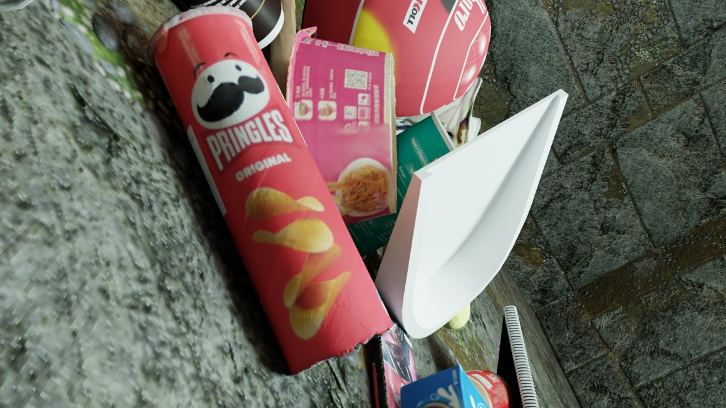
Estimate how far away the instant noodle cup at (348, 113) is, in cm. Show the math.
Edges: (348, 44), (347, 225)
Real size parallel to the image plane ~ 15.6 cm
Size in the image = sqrt((348 - 347)**2 + (225 - 44)**2) = 181 px
Focal length ~ 570 px
Distance = focal length * real size / size in the image = 570 * 15.6 / 181 = 49.1 cm
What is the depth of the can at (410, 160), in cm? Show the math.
Edges: (439, 121), (354, 243)
Real size parallel to the image plane ~ 15.7 cm
Size in the image = sqrt((439 - 354)**2 + (243 - 121)**2) = 149 px
Distance = focal length * real size / size in the image = 570 * 15.7 / 149 = 60.1 cm
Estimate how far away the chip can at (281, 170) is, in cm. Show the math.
Edges: (190, 9), (344, 354)
Real size parallel to the image plane ~ 24.2 cm
Size in the image = sqrt((344 - 190)**2 + (354 - 9)**2) = 378 px
Distance = focal length * real size / size in the image = 570 * 24.2 / 378 = 36.5 cm
